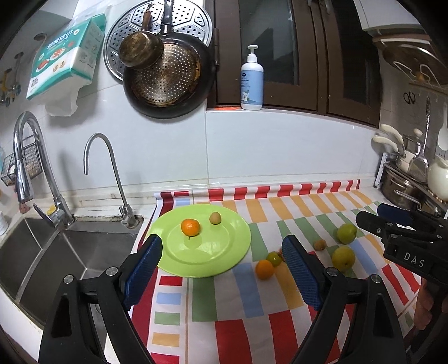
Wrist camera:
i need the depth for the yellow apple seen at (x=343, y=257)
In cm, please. 23.8
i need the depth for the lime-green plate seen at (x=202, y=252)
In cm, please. 32.0
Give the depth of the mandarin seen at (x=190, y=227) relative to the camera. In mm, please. 343
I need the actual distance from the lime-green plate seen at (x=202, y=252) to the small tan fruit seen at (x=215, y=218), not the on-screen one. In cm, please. 9.2
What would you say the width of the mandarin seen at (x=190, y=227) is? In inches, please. 1.6
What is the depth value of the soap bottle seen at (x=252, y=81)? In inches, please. 14.6
